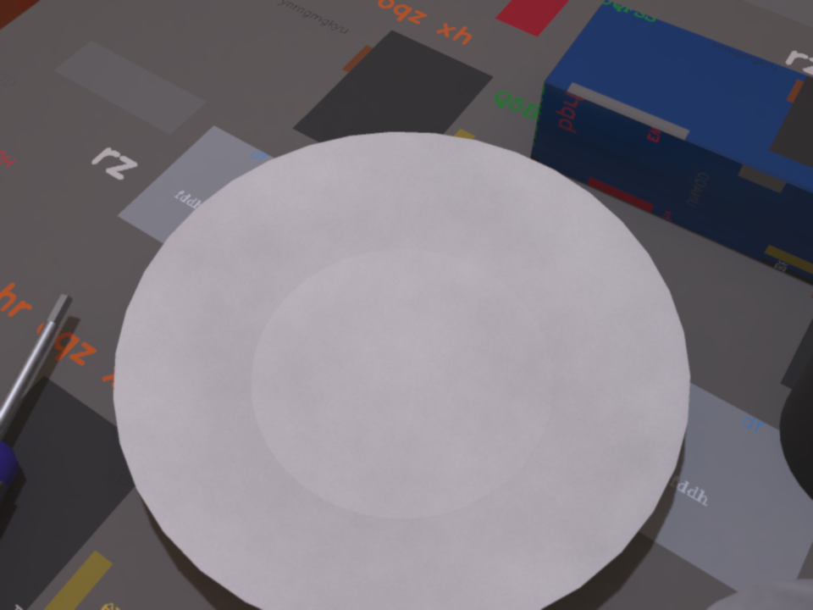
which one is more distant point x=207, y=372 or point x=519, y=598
point x=207, y=372

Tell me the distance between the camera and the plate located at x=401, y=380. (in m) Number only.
0.257

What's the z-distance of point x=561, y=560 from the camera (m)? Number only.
0.215

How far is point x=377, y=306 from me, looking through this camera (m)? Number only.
0.271

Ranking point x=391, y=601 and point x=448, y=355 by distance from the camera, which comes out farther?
point x=448, y=355

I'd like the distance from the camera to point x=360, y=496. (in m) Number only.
0.238

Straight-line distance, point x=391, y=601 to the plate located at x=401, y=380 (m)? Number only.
0.068

